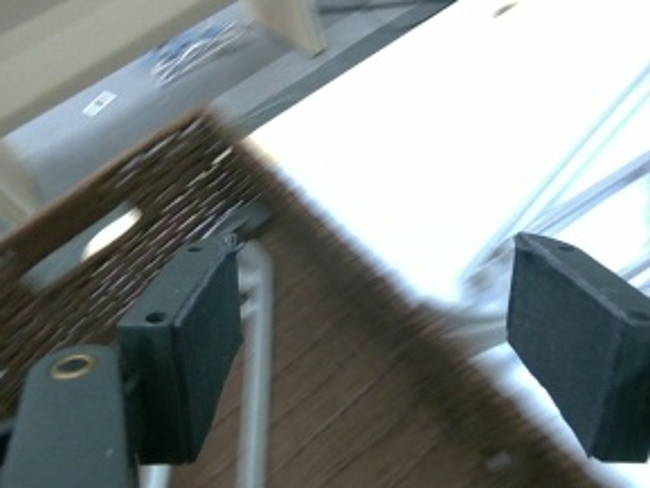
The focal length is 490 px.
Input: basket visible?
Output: Yes.
